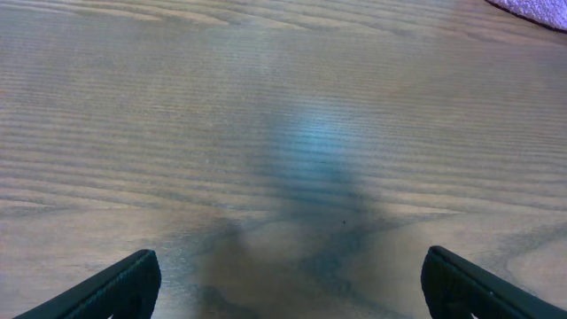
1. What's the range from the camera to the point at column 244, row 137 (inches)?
8.3 in
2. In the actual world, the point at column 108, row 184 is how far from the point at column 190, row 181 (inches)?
2.1 in
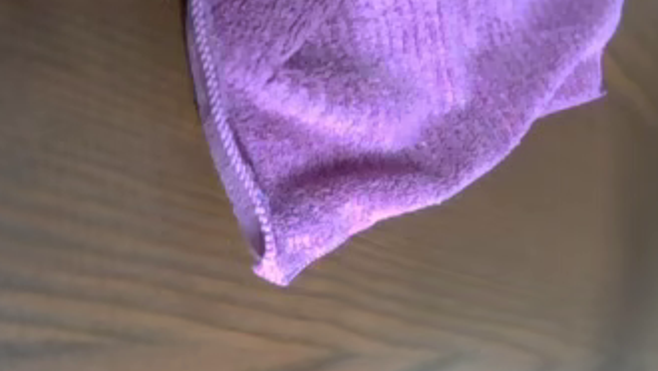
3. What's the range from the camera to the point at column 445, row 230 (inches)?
12.9 in
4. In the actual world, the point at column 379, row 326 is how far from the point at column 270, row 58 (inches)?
5.4 in
